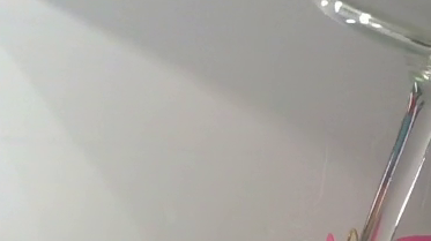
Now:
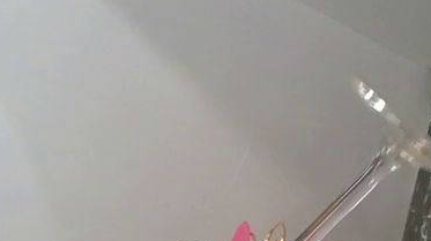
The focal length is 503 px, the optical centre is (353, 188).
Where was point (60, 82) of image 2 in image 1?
[143, 146]
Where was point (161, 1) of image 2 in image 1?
[208, 44]
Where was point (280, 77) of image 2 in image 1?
[339, 78]
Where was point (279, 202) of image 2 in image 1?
[371, 201]
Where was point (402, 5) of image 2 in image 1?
out of view
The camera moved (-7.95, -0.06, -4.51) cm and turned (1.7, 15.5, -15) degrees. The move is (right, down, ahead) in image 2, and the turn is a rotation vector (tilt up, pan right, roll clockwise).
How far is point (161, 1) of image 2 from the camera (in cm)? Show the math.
Match in image 1: (208, 44)
Lens distortion: small
With the camera's turn undone = (208, 44) rotated by (-1.7, -15.5, 15) degrees = (96, -10)
Parallax in x = 96 − 161 = -65 px
Pixels from centre = 96 − 353 = -257 px
Depth = (focal length × move right − pixels from centre × move ahead) ÷ parallax = (503 × (-7.95) − (-257) × (-4.51)) ÷ (-65) = (-3998.85 − 1159.07) ÷ (-65) = -5157.92 ÷ (-65) = 79.4 cm
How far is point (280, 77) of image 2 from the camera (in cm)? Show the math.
Match in image 1: (339, 78)
Lens distortion: small
With the camera's turn undone = (339, 78) rotated by (-1.7, -15.5, 15) degrees = (229, 72)
Parallax in x = 229 − 280 = -51 px
Pixels from centre = 229 − 353 = -124 px
Depth = (focal length × move right − pixels from centre × move ahead) ÷ parallax = (503 × (-7.95) − (-124) × (-4.51)) ÷ (-51) = (-3998.85 − 559.24) ÷ (-51) = -4558.09 ÷ (-51) = 89.4 cm
